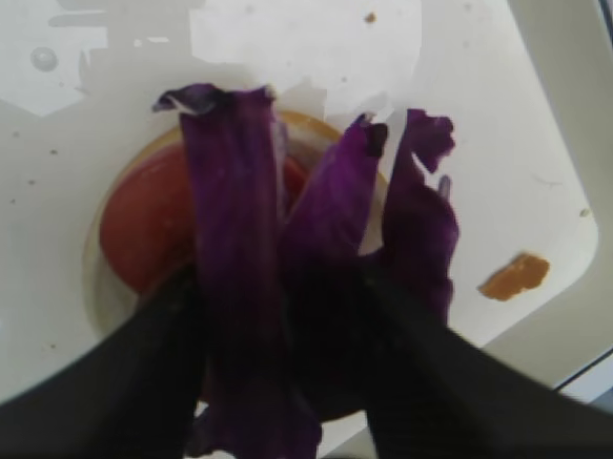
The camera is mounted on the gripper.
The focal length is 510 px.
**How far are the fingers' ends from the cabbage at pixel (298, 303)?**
approx. 0.6 centimeters

